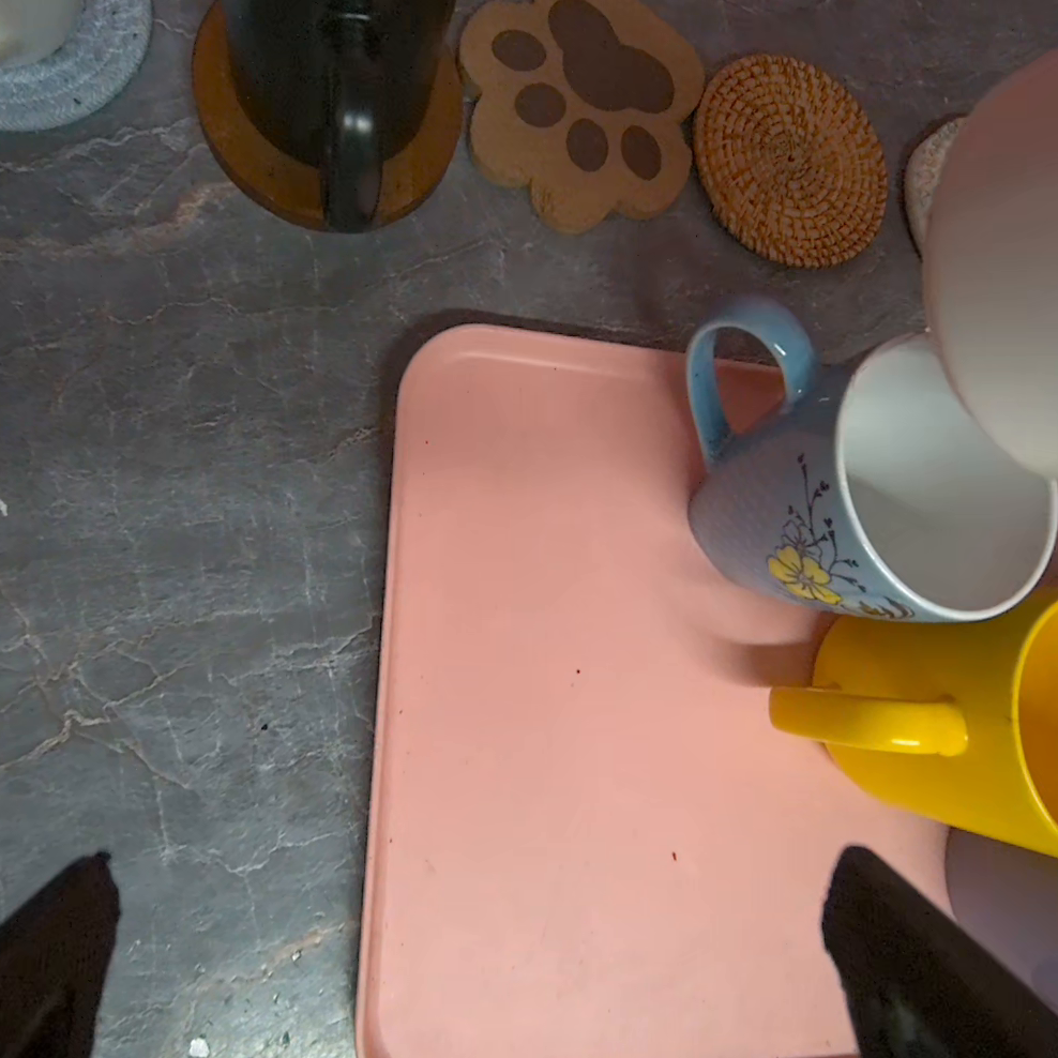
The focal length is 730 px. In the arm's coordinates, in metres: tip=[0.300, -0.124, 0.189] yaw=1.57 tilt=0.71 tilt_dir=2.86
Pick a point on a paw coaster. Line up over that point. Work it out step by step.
Paw coaster: pixel (587, 93)
Spot straight below the gripper: (350, 736)
Gap right in the picture ≈ 0.099 m
Gap up in the picture ≈ 0.260 m
Picture right, in the arm's axes = (cos(yaw), sin(yaw)) = (cos(1.57), sin(1.57)) = (0.001, 1.000)
Picture up, in the arm's axes = (-sin(yaw), cos(yaw)) = (-1.000, 0.001)
Move = gap right × picture right + gap up × picture up = 0.099 × (0.001, 1.000) + 0.260 × (-1.000, 0.001) = (-0.260, 0.099) m
Goal = tip + move = (0.300, -0.124) + (-0.260, 0.099) = (0.040, -0.025) m
Distance to move = √((-0.260)² + 0.099²) = 0.278 m
Lined up before the move (within 0.02 m)? 0.278 ≥ 0.02, so no
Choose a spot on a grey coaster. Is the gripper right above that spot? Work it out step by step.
Grey coaster: pixel (26, 100)
Spot straight below the gripper: (350, 736)
Gap right in the picture ≈ -0.128 m
Gap up in the picture ≈ 0.219 m
Picture right, in the arm's axes = (cos(yaw), sin(yaw)) = (cos(1.57), sin(1.57)) = (0.001, 1.000)
Picture up, in the arm's axes = (-sin(yaw), cos(yaw)) = (-1.000, 0.001)
Move = gap right × picture right + gap up × picture up = -0.128 × (0.001, 1.000) + 0.219 × (-1.000, 0.001) = (-0.219, -0.128) m
Goal = tip + move = (0.300, -0.124) + (-0.219, -0.128) = (0.081, -0.252) m
Distance to move = √((-0.219)² + (-0.128)²) = 0.254 m
Lined up (within 0.02 m)? 0.254 ≥ 0.02, so no
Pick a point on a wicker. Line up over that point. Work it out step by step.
Wicker: pixel (790, 161)
Spot straight below the gripper: (350, 736)
Gap right in the picture ≈ 0.206 m
Gap up in the picture ≈ 0.246 m
Picture right, in the arm's axes = (cos(yaw), sin(yaw)) = (cos(1.57), sin(1.57)) = (0.001, 1.000)
Picture up, in the arm's axes = (-sin(yaw), cos(yaw)) = (-1.000, 0.001)
Move = gap right × picture right + gap up × picture up = 0.206 × (0.001, 1.000) + 0.246 × (-1.000, 0.001) = (-0.246, 0.206) m
Goal = tip + move = (0.300, -0.124) + (-0.246, 0.206) = (0.054, 0.082) m
Distance to move = √((-0.246)² + 0.206²) = 0.321 m
Lined up before the move (within 0.02 m)? 0.321 ≥ 0.02, so no
